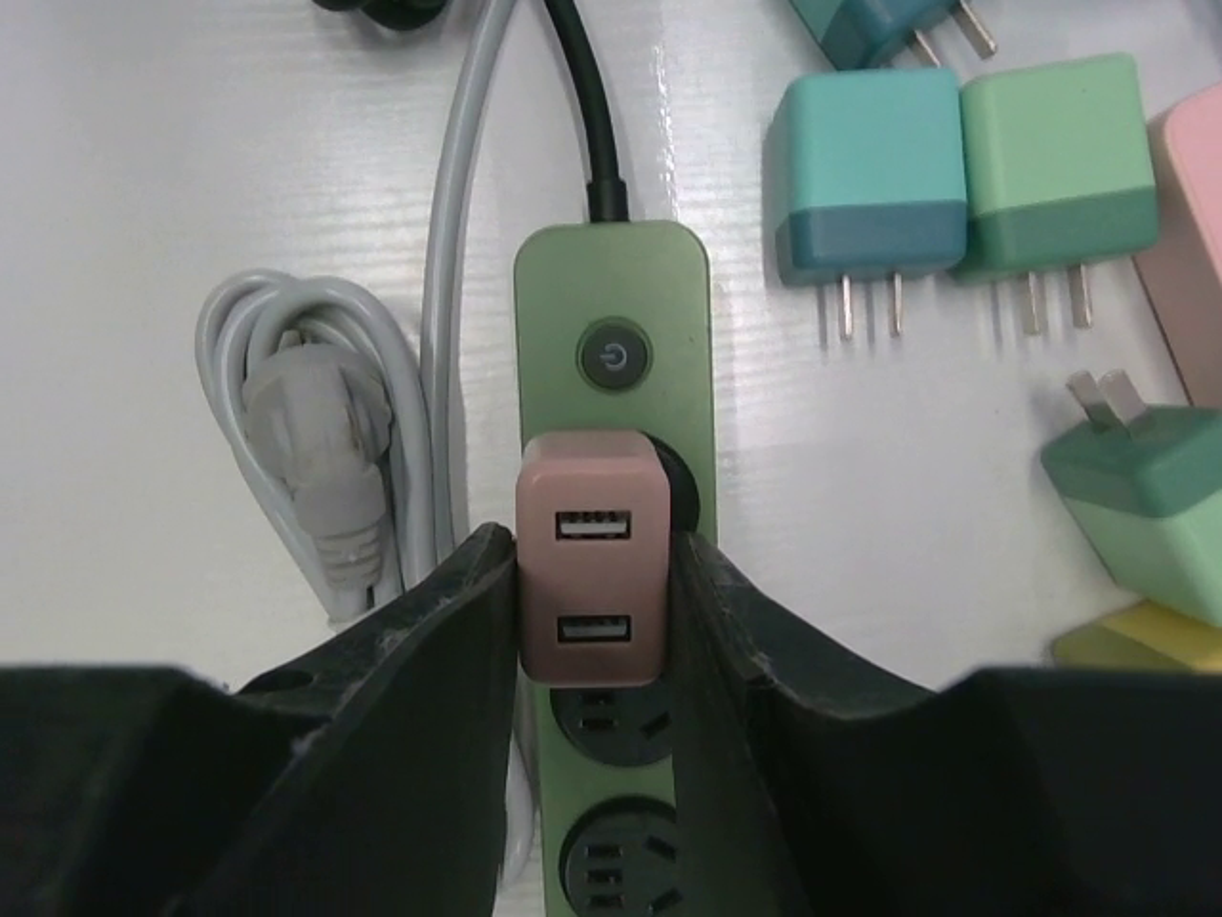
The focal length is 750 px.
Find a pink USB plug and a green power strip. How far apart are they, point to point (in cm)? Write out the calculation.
Pink USB plug: at (592, 486), depth ≈ 12.3 cm
Green power strip: at (613, 295), depth ≈ 17.2 cm
Offset in the image plane ≈ 4.2 cm
Depth offset = 17.2 − 12.3 = 4.9 cm
Total distance = √(offset in the image plane² + depth offset²) = √(4.2² + 4.9²) = 6.5 cm
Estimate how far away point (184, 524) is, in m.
0.207
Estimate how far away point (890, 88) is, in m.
0.171
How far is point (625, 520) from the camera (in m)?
0.125
